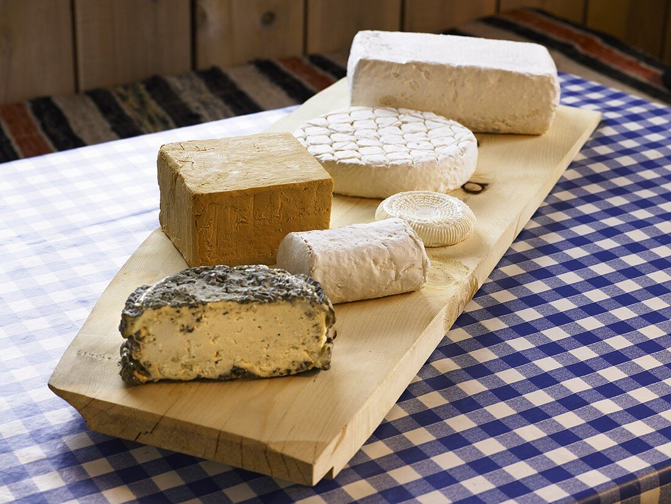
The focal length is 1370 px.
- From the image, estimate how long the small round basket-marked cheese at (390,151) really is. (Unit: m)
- 0.174 m.
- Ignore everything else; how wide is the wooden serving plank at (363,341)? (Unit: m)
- 0.236 m.
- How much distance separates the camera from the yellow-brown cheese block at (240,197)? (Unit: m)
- 1.129 m.
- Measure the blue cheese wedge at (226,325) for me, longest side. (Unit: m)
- 0.155 m.
